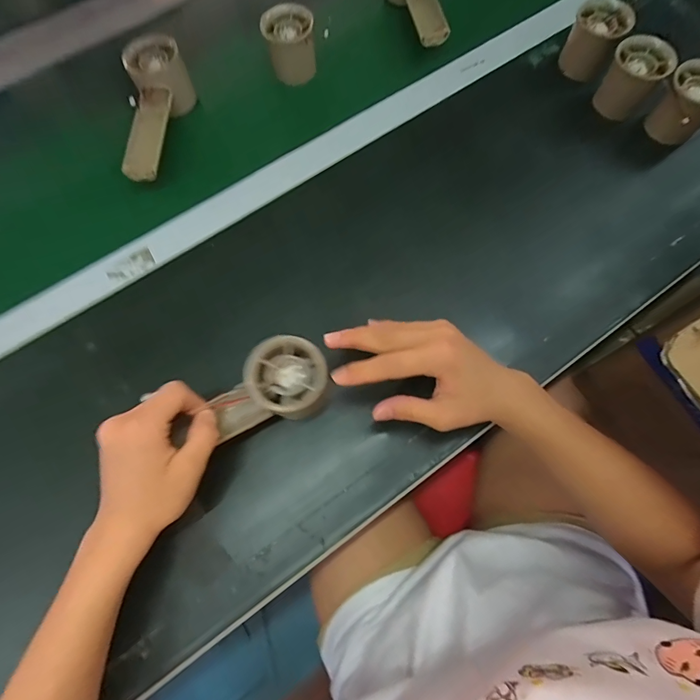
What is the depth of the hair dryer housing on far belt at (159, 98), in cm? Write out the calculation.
Edges: (153, 33), (153, 181)
Physical size ≈ 15.5 cm
Size in the image = 181 - 33 = 148 px
Focal length ≈ 400 px
Depth = focal length · physical size / size in the image = 400 · 15.5 / 148 = 41.9 cm
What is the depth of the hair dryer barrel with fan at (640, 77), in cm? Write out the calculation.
Edges: (595, 109), (665, 40)
Physical size ≈ 10.1 cm
Size in the image = √((665 - 595)² + (109 - 40)²) = 98 px
Depth = focal length · physical size / size in the image = 400 · 10.1 / 98 = 41.2 cm
